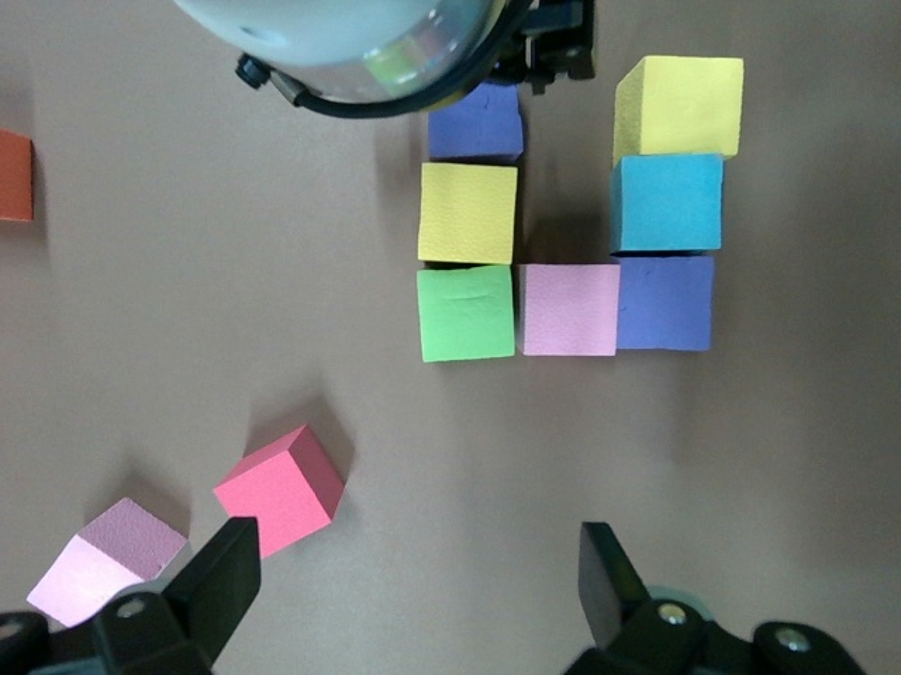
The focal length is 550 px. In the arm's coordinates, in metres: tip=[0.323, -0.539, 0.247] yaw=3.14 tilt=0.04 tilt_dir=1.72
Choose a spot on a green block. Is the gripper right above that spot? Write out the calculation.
Green block: pixel (465, 303)
Spot straight below the gripper: (439, 381)
Offset right in the picture ≈ 0.020 m
Offset up in the picture ≈ 0.063 m
Picture right, in the arm's axes = (cos(yaw), sin(yaw)) = (cos(3.14), sin(3.14)) = (-1.000, 0.002)
Picture up, in the arm's axes = (-sin(yaw), cos(yaw)) = (-0.002, -1.000)
Move = offset right × picture right + offset up × picture up = 0.020 × (-1.000, 0.002) + 0.063 × (-0.002, -1.000) = (-0.020, -0.063) m
Goal = tip + move = (0.323, -0.539) + (-0.020, -0.063) = (0.303, -0.602) m
Length of the move = √((-0.020)² + (-0.063)²) = 0.066 m
Lined up (within 0.02 m)? 0.066 ≥ 0.02, so no
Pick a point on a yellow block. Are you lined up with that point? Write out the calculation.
Yellow block: pixel (677, 101)
Spot straight below the gripper: (439, 381)
Offset right in the picture ≈ 0.154 m
Offset up in the picture ≈ 0.185 m
Picture right, in the arm's axes = (cos(yaw), sin(yaw)) = (cos(3.14), sin(3.14)) = (-1.000, 0.002)
Picture up, in the arm's axes = (-sin(yaw), cos(yaw)) = (-0.002, -1.000)
Move = offset right × picture right + offset up × picture up = 0.154 × (-1.000, 0.002) + 0.185 × (-0.002, -1.000) = (-0.154, -0.185) m
Goal = tip + move = (0.323, -0.539) + (-0.154, -0.185) = (0.169, -0.724) m
Length of the move = √((-0.154)² + (-0.185)²) = 0.241 m
Lined up (within 0.02 m)? 0.241 ≥ 0.02, so no
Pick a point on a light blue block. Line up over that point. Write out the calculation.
Light blue block: pixel (665, 196)
Spot straight below the gripper: (439, 381)
Offset right in the picture ≈ 0.146 m
Offset up in the picture ≈ 0.127 m
Picture right, in the arm's axes = (cos(yaw), sin(yaw)) = (cos(3.14), sin(3.14)) = (-1.000, 0.002)
Picture up, in the arm's axes = (-sin(yaw), cos(yaw)) = (-0.002, -1.000)
Move = offset right × picture right + offset up × picture up = 0.146 × (-1.000, 0.002) + 0.127 × (-0.002, -1.000) = (-0.146, -0.127) m
Goal = tip + move = (0.323, -0.539) + (-0.146, -0.127) = (0.177, -0.666) m
Length of the move = √((-0.146)² + (-0.127)²) = 0.194 m
Lined up already (within 0.02 m)? 0.194 ≥ 0.02, so no
